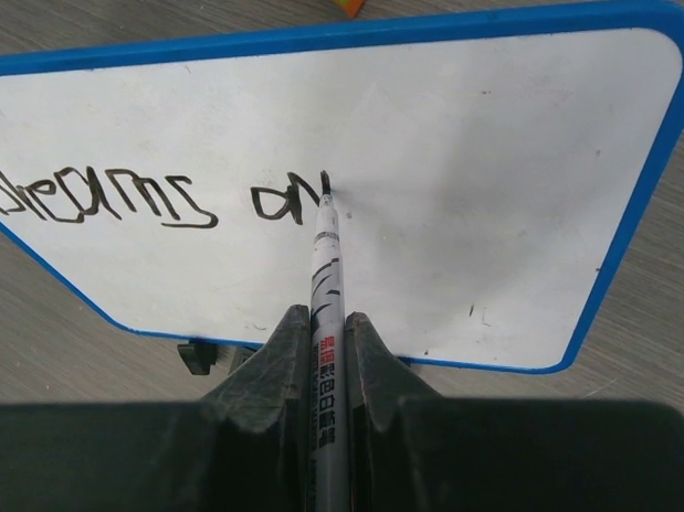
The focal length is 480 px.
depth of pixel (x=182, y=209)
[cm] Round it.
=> 20 centimeters.
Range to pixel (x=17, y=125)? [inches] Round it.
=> 7 inches.
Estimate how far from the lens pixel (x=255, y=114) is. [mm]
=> 155 millimeters.
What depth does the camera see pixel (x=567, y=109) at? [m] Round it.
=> 0.13 meters.
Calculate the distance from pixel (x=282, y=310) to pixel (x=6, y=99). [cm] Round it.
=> 15 centimeters.
